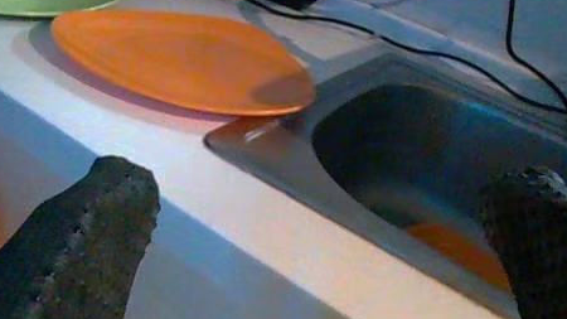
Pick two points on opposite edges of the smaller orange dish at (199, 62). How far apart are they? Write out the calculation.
Physical span ≈ 23.0 cm
Opposite edges: (57, 42), (310, 78)
Span in the image = √((310 - 57)² + (78 - 42)²) = 256 px
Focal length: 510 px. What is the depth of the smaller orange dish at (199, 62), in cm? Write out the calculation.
Depth = focal length × physical span / span in the image = 510 × 23.0 / 256 = 45.8 cm
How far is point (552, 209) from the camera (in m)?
0.083
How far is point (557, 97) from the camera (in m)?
0.656
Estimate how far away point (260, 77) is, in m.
0.485
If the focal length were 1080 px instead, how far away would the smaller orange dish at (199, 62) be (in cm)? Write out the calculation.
Depth = focal length × physical span / span in the image = 1080 × 23.0 / 256 = 97.0 cm
